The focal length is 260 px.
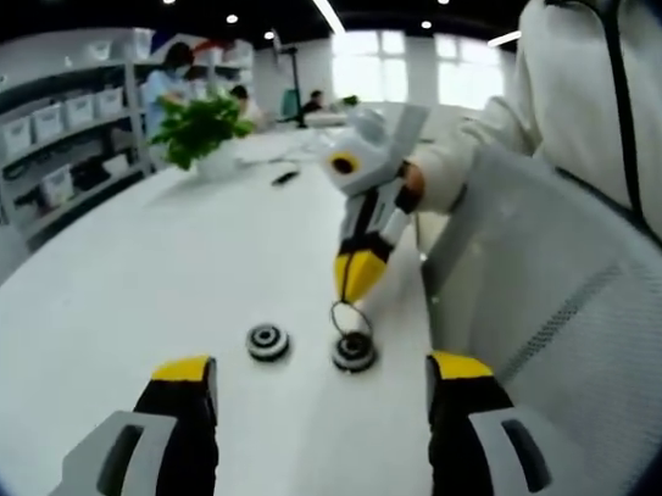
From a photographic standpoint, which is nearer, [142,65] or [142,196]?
[142,196]

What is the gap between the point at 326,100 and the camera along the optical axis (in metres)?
4.545

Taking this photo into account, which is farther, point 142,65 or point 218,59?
point 218,59

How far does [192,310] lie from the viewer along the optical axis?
29.6cm

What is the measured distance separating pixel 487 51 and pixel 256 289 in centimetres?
589.1

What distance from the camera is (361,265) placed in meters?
0.229

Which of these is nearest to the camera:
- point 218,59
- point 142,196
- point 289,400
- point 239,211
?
point 289,400

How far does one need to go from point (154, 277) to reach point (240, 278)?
0.163 m

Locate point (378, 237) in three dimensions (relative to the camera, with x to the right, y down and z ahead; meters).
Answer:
(0.044, -0.010, 0.236)

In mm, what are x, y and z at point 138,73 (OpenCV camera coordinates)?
(-1998, -1821, 1669)

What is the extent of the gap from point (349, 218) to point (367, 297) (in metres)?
0.098

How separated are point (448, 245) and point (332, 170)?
7.32 inches

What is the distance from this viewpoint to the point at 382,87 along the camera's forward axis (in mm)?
4249

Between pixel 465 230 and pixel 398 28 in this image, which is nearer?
pixel 465 230

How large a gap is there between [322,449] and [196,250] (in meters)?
0.385

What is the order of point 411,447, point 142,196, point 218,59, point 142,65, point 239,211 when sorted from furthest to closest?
point 218,59 → point 142,65 → point 142,196 → point 239,211 → point 411,447

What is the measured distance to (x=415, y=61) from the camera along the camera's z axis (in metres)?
3.852

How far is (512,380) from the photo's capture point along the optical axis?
139mm

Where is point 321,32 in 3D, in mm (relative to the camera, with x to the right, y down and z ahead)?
(-127, -4306, 3852)

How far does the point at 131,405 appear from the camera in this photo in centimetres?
16.8

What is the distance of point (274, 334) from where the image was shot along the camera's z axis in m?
0.241

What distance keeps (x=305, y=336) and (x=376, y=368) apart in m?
0.082

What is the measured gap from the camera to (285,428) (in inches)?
6.90
